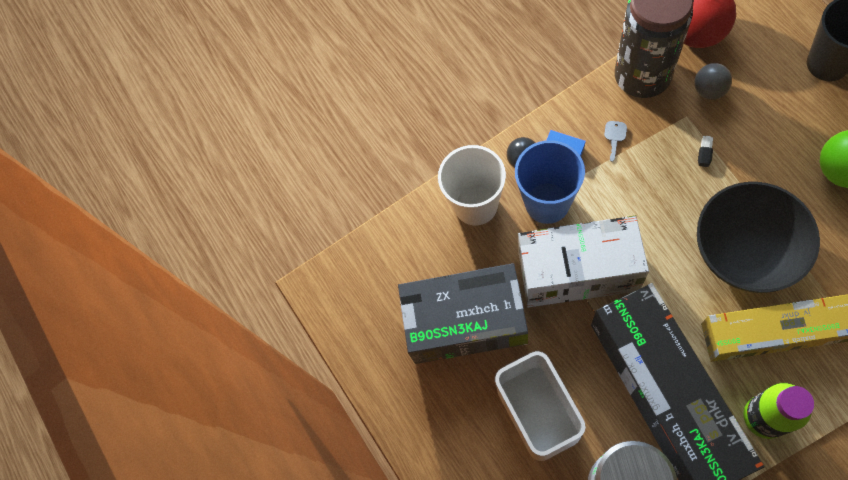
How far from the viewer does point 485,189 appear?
3.174 feet

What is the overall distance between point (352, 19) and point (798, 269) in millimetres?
1218

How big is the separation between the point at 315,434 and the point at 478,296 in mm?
320

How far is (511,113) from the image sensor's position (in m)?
1.680

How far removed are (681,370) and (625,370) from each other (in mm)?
57

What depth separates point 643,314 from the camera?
828mm

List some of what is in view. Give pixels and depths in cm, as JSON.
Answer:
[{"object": "box", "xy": [673, 389], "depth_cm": 79.9}, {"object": "ball", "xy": [713, 81], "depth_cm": 94.2}]

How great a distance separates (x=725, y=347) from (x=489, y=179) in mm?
318

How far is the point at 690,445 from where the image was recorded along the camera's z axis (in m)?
0.780

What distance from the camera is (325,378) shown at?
1.535m

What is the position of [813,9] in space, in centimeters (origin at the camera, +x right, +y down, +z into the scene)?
(48.6, -28.8, 100.3)

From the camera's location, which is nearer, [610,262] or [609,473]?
[609,473]

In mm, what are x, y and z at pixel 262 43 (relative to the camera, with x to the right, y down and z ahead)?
(-365, -444, 1813)

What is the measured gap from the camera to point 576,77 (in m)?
1.691

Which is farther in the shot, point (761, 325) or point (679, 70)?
point (679, 70)

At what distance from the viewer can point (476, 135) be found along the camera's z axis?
5.487ft

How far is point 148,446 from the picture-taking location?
465 mm
